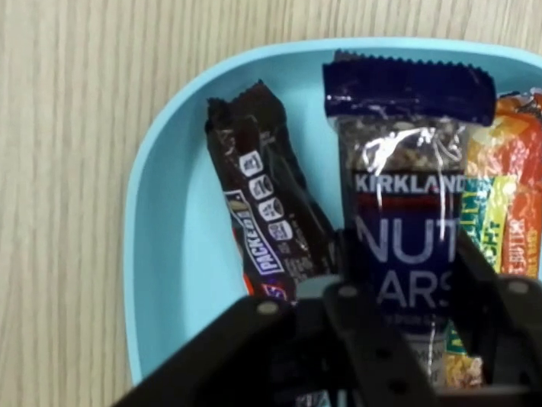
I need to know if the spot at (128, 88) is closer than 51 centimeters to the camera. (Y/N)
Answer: Y.
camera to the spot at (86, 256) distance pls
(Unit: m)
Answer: Roughly 0.232 meters.
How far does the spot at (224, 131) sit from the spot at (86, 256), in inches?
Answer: Roughly 3.5 inches.
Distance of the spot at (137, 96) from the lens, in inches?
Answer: Roughly 8.6 inches.
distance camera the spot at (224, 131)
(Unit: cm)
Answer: Roughly 18.7 centimeters.
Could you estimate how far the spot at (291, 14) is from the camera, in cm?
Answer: Roughly 21.2 centimeters.
